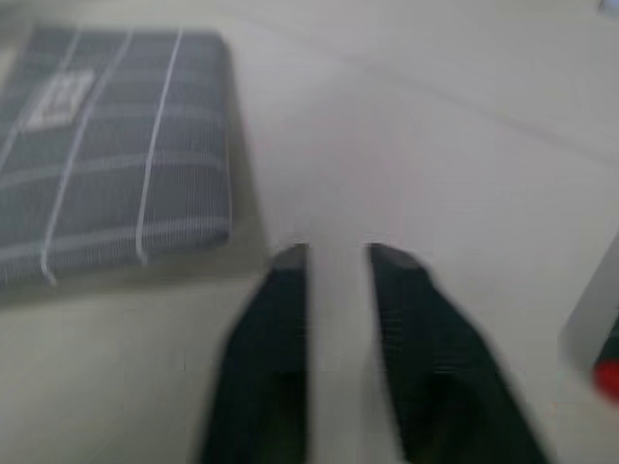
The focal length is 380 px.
### Is the spot at (214, 385) or the spot at (560, 312) the nearer one?
a: the spot at (214, 385)
b: the spot at (560, 312)
a

### Is the spot at (229, 157) or the spot at (574, 386) the nearer one?
a: the spot at (574, 386)
b: the spot at (229, 157)
a

### Is the spot at (249, 307) or the spot at (243, 151) the nearer one?
a: the spot at (243, 151)
b: the spot at (249, 307)
b

### How far from the camera would you say the spot at (232, 148) is?
a: 108mm
b: 191mm
b

